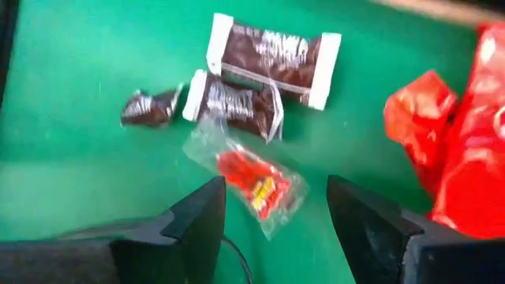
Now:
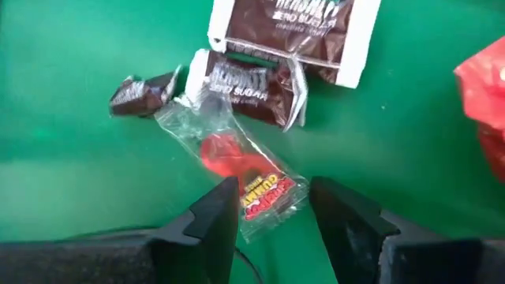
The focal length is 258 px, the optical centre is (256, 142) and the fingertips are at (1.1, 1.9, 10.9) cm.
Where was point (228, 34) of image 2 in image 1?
[223, 60]
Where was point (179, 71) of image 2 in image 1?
[181, 89]
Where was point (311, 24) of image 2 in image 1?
[288, 58]
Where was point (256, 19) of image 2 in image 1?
[246, 50]
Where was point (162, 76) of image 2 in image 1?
[167, 92]
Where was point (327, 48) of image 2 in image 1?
[301, 77]
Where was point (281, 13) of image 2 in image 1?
[265, 47]
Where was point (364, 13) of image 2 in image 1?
[328, 52]
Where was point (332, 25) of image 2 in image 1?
[304, 60]
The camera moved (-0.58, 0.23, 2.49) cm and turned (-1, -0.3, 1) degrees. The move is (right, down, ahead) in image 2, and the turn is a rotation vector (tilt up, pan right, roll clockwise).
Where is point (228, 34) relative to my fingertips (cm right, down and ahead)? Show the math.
Match in image 1: (223, 60)
Lens distortion: small
With the camera's turn undone = (223, 60) rotated by (1, 0.3, -1) degrees = (223, 56)
Parallax in y = 56 - 34 = 22 px
Pixels from centre = 56 - 142 = -86 px
Depth = (focal length * move down - pixels from centre * move ahead) / parallax = (258 * 0.23 - (-86) * 2.49) / 22 = (59.34 - (-214.14)) / 22 = 273.48 / 22 = 12.4 cm
Right of the camera = (x - centre x) * depth / focal length = (228 - 256) * 12.4 / 258 = -1.3 cm
Down from the camera = (y - centre y) * depth / focal length = (34 - 142) * 12.4 / 258 = -5.2 cm
Offset = (right, down, depth) - fingertips = (-1.3, -5.2, 12.4) - (1.1, 1.9, 10.9) = (-2.4, -7.1, 1.5) cm
Would closing now pinch that exact spot? no
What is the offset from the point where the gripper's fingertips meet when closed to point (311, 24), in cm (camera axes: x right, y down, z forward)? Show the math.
Match in image 1: (288, 58)
Lens distortion: small
With the camera's turn undone = (288, 58) rotated by (1, 0.3, -1) degrees = (288, 52)
Parallax in y = 52 - 24 = 28 px
Pixels from centre = 52 - 142 = -90 px
Depth = (focal length * move down - pixels from centre * move ahead) / parallax = (258 * 0.23 - (-90) * 2.49) / 28 = (59.34 - (-224.1)) / 28 = 283.44 / 28 = 10.1 cm
Right of the camera = (x - centre x) * depth / focal length = (311 - 256) * 10.1 / 258 = 2.2 cm
Down from the camera = (y - centre y) * depth / focal length = (24 - 142) * 10.1 / 258 = -4.6 cm
Offset = (right, down, depth) - fingertips = (2.2, -4.6, 10.1) - (1.1, 1.9, 10.9) = (1.1, -6.5, -0.8) cm
Would closing now pinch that exact spot? no
